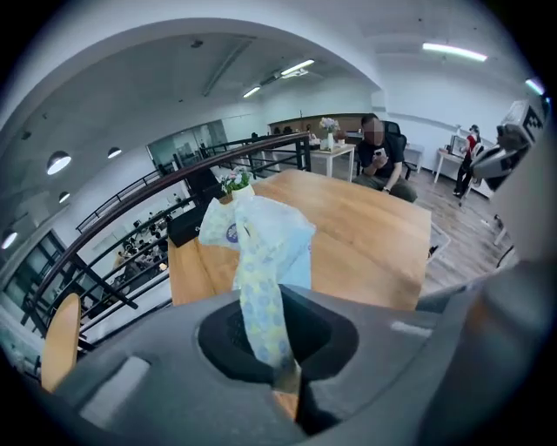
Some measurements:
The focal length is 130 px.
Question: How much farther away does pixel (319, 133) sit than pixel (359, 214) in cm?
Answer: ~388.2 cm

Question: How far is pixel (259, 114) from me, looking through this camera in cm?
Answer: ~566.6 cm

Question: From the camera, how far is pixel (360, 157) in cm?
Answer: ~116.1 cm

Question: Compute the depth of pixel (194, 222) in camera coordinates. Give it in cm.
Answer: ~51.8 cm

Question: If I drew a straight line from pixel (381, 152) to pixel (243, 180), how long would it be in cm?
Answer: ~103.9 cm

